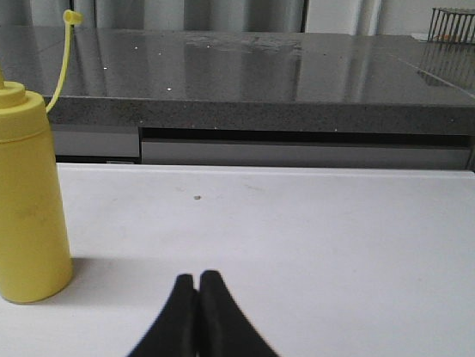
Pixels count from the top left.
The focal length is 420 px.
Q1. Determine the lateral and vertical displacement of the end effector required to align it with the bottle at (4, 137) in the gripper frame. Tell me briefly.
A1. Just 13.3 cm to the left and 0.4 cm up.

Q2. Report the distance the bottle lies ahead of the fingertips along the gripper's heading. Tell me briefly.
A2. Estimated 18.0 cm.

